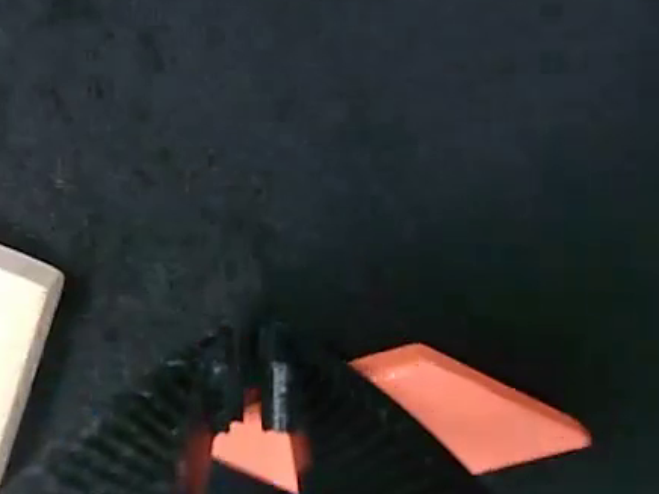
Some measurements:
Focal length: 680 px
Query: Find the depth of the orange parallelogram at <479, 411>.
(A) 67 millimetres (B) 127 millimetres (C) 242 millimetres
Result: B
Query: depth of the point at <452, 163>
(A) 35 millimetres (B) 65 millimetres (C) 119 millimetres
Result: C
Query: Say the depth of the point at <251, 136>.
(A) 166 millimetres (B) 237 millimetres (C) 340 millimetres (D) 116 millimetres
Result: D
